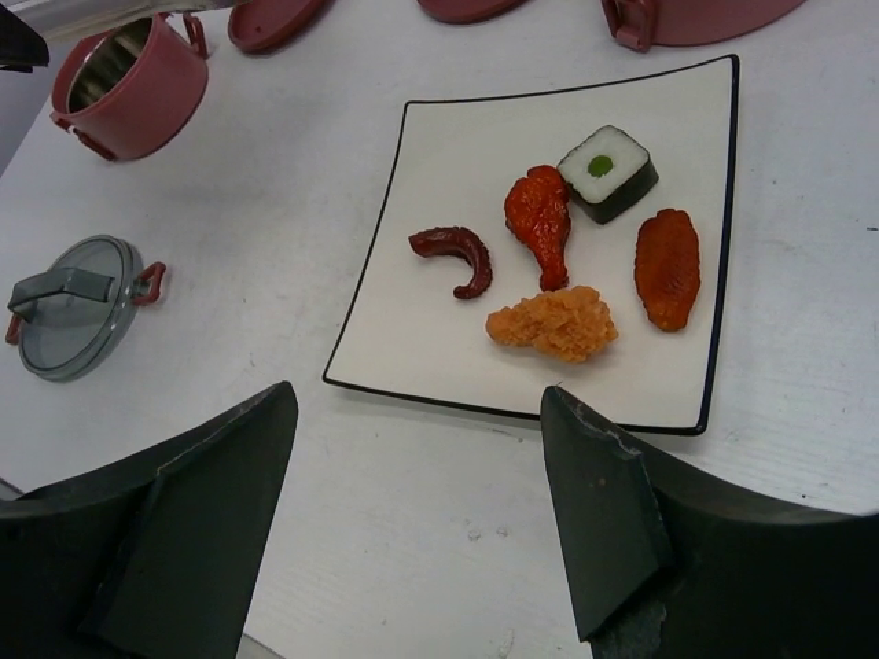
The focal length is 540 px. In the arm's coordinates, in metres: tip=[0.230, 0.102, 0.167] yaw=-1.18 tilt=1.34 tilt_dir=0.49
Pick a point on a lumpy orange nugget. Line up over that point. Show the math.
Lumpy orange nugget: at (558, 326)
Spot straight below the gripper: (549, 486)
Gap right in the image ≈ 0.021 m
Gap up in the image ≈ 0.067 m
Image right, in the arm's axes = (cos(yaw), sin(yaw)) = (cos(-1.18), sin(-1.18)) = (0.381, -0.925)
Image up, in the arm's axes = (-sin(yaw), cos(yaw)) = (0.925, 0.381)
Move = gap right × image right + gap up × image up = 0.021 × (0.381, -0.925) + 0.067 × (0.925, 0.381) = (0.070, 0.006) m
New position = tip + move = (0.230, 0.102) + (0.070, 0.006) = (0.300, 0.108) m
Length of the move = √(0.070² + 0.006²) = 0.070 m
Lined up before the move (within 0.02 m)? 0.070 ≥ 0.02, so no
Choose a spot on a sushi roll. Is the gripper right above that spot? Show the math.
Sushi roll: at (607, 173)
Spot straight below the gripper: (549, 486)
Gap right in the image ≈ 0.054 m
Gap up in the image ≈ 0.158 m
Image right, in the arm's axes = (cos(yaw), sin(yaw)) = (cos(-1.18), sin(-1.18)) = (0.381, -0.925)
Image up, in the arm's axes = (-sin(yaw), cos(yaw)) = (0.925, 0.381)
Move = gap right × image right + gap up × image up = 0.054 × (0.381, -0.925) + 0.158 × (0.925, 0.381) = (0.167, 0.010) m
New position = tip + move = (0.230, 0.102) + (0.167, 0.010) = (0.397, 0.112) m
Length of the move = √(0.167² + 0.010²) = 0.167 m
Lined up (within 0.02 m)? 0.167 ≥ 0.02, so no
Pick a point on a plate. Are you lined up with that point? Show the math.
Plate: at (412, 357)
Spot straight below the gripper: (549, 486)
Gap right in the image ≈ -0.073 m
Gap up in the image ≈ 0.078 m
Image right, in the arm's axes = (cos(yaw), sin(yaw)) = (cos(-1.18), sin(-1.18)) = (0.381, -0.925)
Image up, in the arm's axes = (-sin(yaw), cos(yaw)) = (0.925, 0.381)
Move = gap right × image right + gap up × image up = -0.073 × (0.381, -0.925) + 0.078 × (0.925, 0.381) = (0.044, 0.097) m
New position = tip + move = (0.230, 0.102) + (0.044, 0.097) = (0.274, 0.199) m
Length of the move = √(0.044² + 0.097²) = 0.107 m
Lined up (within 0.02 m)? 0.107 ≥ 0.02, so no
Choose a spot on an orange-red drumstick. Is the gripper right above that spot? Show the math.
Orange-red drumstick: at (540, 223)
Spot straight below the gripper: (549, 486)
Gap right in the image ≈ 0.015 m
Gap up in the image ≈ 0.137 m
Image right, in the arm's axes = (cos(yaw), sin(yaw)) = (cos(-1.18), sin(-1.18)) = (0.381, -0.925)
Image up, in the arm's axes = (-sin(yaw), cos(yaw)) = (0.925, 0.381)
Move = gap right × image right + gap up × image up = 0.015 × (0.381, -0.925) + 0.137 × (0.925, 0.381) = (0.132, 0.038) m
New position = tip + move = (0.230, 0.102) + (0.132, 0.038) = (0.362, 0.140) m
Length of the move = √(0.132² + 0.038²) = 0.137 m
Lined up (within 0.02 m)? 0.137 ≥ 0.02, so no
